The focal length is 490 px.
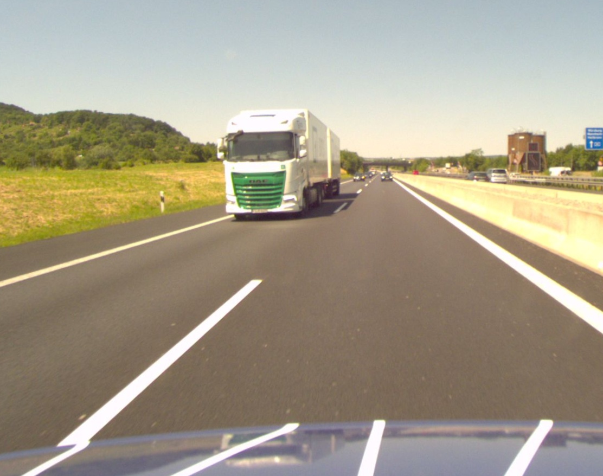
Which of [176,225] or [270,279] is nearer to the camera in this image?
[270,279]

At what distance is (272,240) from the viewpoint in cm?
1244

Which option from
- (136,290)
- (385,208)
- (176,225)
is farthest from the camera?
(385,208)

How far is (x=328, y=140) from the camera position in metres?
27.4

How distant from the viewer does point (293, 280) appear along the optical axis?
7.93 metres

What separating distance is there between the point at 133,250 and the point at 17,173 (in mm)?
24510

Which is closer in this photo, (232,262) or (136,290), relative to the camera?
(136,290)

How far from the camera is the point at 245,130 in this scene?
16.6 m

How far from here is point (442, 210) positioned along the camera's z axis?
1901 cm

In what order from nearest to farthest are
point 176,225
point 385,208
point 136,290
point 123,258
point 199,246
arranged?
point 136,290
point 123,258
point 199,246
point 176,225
point 385,208

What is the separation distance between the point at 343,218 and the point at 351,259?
26.6ft

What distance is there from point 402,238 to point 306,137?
26.6 ft

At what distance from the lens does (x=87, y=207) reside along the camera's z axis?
24.8m

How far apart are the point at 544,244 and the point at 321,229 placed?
23.2ft

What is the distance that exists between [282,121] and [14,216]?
10865 millimetres

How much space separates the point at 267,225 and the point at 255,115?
472cm

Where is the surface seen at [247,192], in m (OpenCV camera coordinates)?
(-1.63, -1.56, 16.76)

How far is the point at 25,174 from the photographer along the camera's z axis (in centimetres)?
3162

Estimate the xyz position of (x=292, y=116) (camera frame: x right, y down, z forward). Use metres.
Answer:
(-0.24, -4.44, 17.92)

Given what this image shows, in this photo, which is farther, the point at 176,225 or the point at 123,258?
the point at 176,225

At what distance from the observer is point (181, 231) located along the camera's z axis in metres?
15.7

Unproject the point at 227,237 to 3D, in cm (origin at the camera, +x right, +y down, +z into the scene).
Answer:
(-185, -8, 1389)

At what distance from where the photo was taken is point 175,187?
3657 cm
